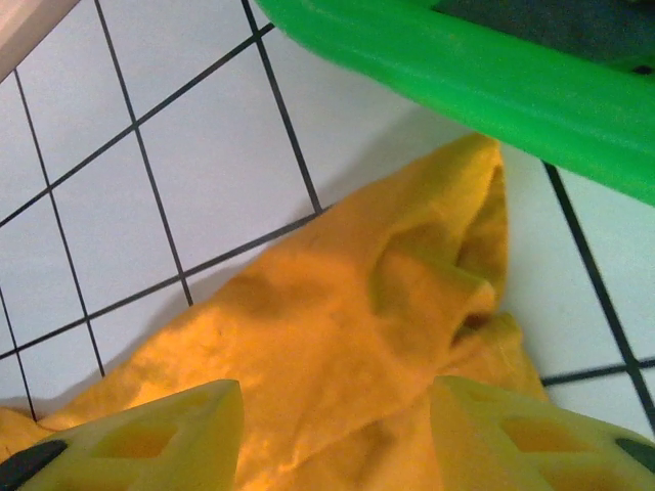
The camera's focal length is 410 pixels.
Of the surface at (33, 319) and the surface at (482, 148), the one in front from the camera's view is the surface at (482, 148).
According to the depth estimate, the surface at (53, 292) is 30.0 cm from the camera.
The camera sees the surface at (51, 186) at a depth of 29.2 cm.
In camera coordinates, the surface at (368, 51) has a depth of 8.3 cm.
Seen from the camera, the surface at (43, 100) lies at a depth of 29.0 cm.
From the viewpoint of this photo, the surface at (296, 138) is 20.2 cm away.
